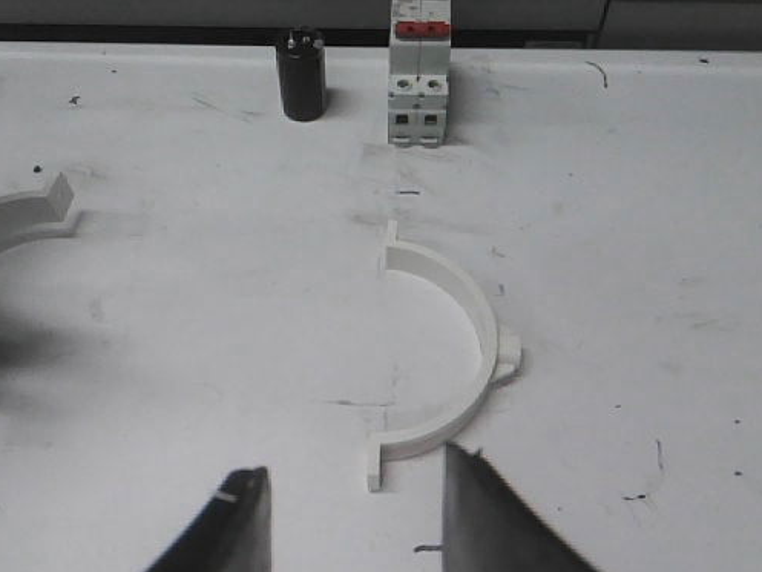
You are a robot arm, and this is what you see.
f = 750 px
the dark cylinder offset above or below gripper aim (wrist camera) ... 2.5in up
the dark cylinder depth along approach from the gripper tips ... 15.3in
lateral gap from the jaws to the dark cylinder ... 1.3in left
